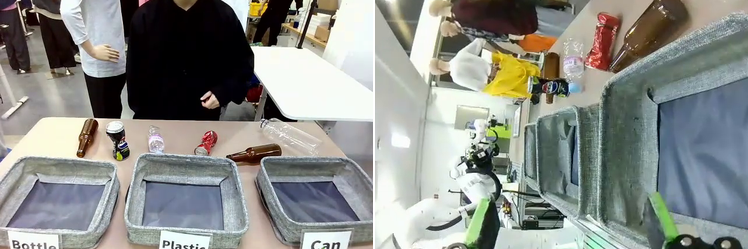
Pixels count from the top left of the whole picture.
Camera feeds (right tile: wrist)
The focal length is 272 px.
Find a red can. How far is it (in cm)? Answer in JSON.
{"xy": [603, 39], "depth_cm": 56.0}
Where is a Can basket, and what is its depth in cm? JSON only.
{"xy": [623, 139], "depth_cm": 42.5}
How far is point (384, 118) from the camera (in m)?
3.201
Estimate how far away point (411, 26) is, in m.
4.400
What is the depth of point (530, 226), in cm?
231.0
